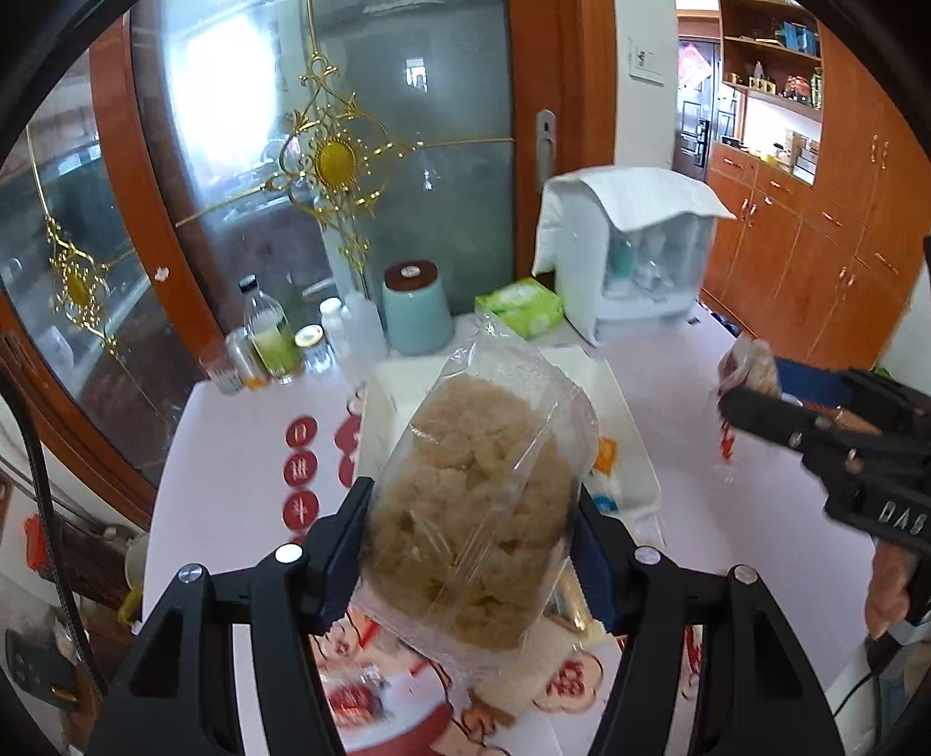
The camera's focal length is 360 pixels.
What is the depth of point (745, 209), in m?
1.32
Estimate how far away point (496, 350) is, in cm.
11.2
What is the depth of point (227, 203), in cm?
42.8
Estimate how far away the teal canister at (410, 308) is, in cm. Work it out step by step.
Actual span: about 10.4 cm
Edges: (384, 314), (447, 302)
Span in the image = sqrt((447 - 384)^2 + (314 - 302)^2) = 64 px
Depth = focal length * actual span / span in the image = 360 * 10.4 / 64 = 58.5 cm
